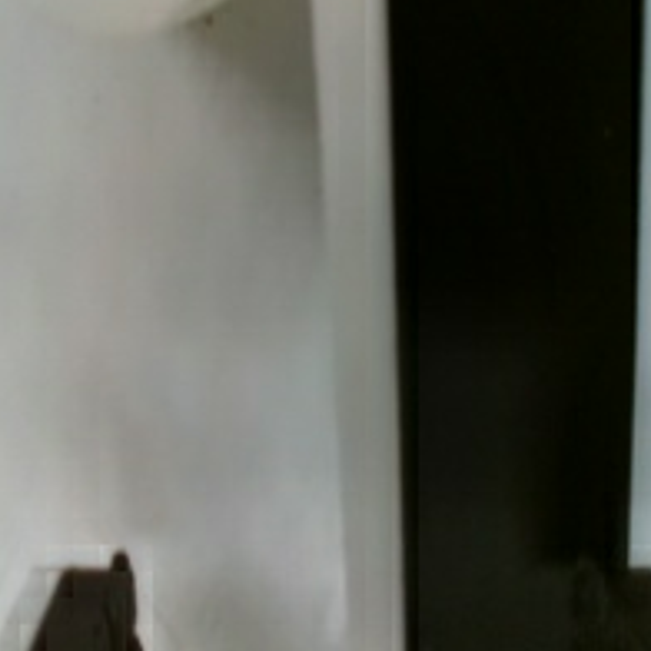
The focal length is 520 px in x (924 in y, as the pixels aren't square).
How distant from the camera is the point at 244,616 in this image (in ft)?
0.32

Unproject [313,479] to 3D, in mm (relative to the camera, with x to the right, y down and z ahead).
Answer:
(-2, 15, 90)

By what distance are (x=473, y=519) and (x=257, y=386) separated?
0.04m

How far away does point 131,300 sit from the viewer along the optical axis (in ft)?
0.28

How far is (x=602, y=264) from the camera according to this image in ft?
0.26

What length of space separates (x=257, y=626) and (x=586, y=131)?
0.235 feet

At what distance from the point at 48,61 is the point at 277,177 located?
3.6cm

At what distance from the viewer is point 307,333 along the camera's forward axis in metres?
0.09

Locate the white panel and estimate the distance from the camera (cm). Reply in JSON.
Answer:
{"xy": [141, 327], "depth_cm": 8.7}

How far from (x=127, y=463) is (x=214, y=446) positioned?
0.02 metres

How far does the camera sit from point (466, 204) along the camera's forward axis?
0.264ft

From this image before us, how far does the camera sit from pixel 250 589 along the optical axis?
0.10 meters

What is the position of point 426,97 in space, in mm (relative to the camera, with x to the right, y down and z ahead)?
(15, -19, 78)

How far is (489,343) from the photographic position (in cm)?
8.4

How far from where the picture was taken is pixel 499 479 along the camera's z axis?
8.9cm
